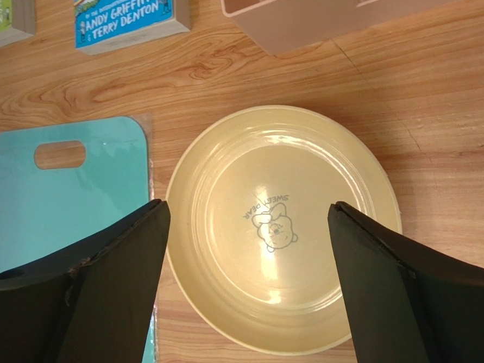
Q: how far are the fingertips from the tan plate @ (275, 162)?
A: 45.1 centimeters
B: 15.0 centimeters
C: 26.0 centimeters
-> B
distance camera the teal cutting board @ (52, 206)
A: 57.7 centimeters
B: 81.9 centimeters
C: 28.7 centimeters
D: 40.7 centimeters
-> D
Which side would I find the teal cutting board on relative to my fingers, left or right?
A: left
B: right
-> A
